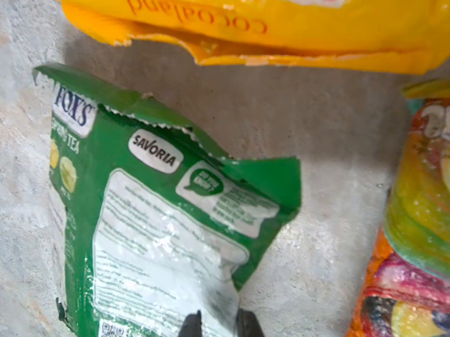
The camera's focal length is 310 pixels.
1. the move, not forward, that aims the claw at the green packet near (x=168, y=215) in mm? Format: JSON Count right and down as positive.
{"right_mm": -15, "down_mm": -26}
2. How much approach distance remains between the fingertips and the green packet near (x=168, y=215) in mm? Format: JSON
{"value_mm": 20}
